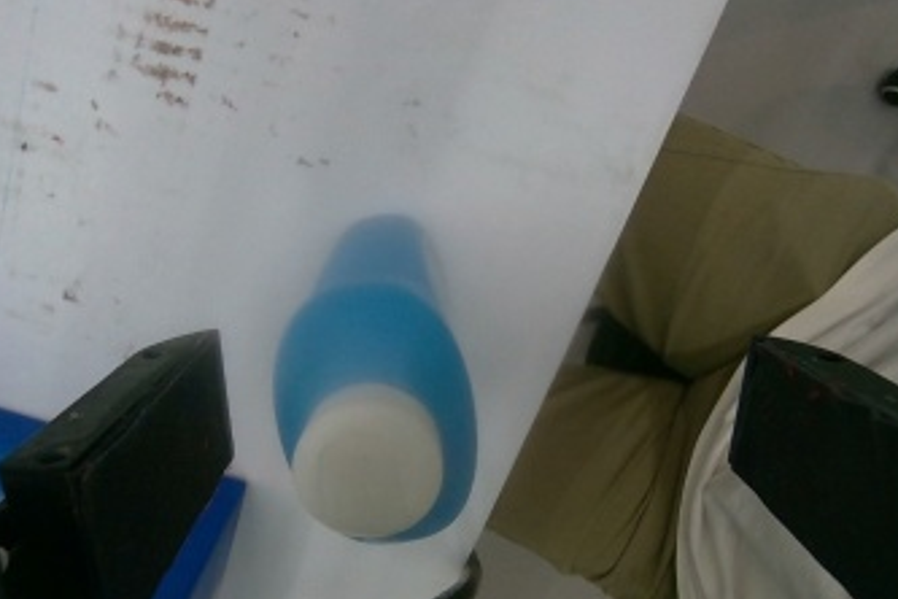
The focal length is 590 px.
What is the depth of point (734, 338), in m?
0.46
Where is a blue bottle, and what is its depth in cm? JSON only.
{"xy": [378, 387], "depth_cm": 13.5}
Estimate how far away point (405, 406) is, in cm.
13.2
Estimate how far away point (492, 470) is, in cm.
34.4
